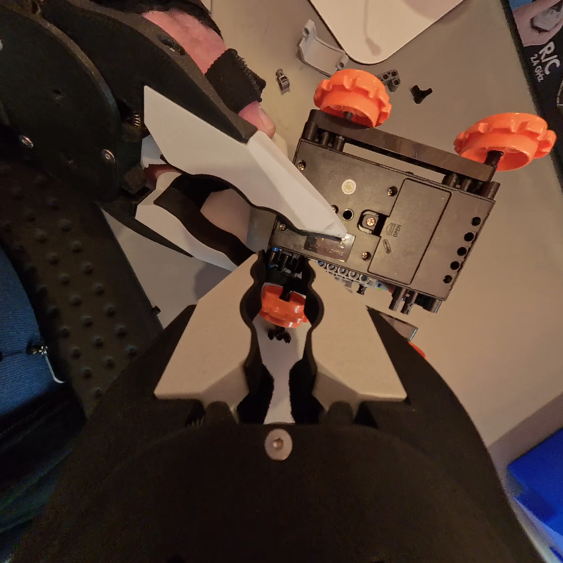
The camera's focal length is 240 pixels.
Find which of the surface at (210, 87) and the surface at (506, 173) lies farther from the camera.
surface at (506, 173)
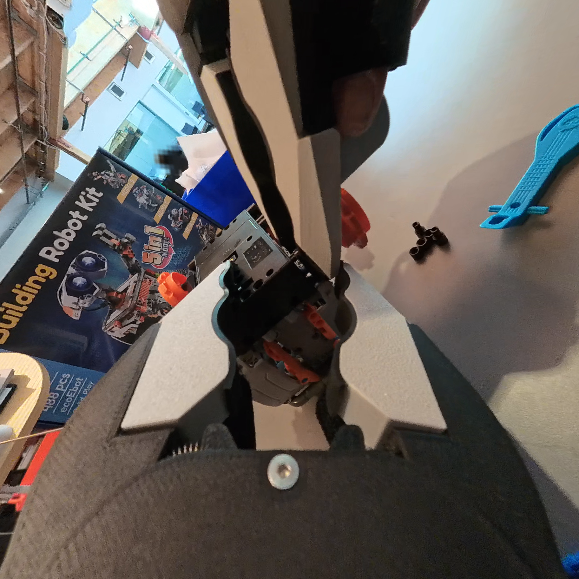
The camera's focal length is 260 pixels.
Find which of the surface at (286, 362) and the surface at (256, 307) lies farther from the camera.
surface at (286, 362)
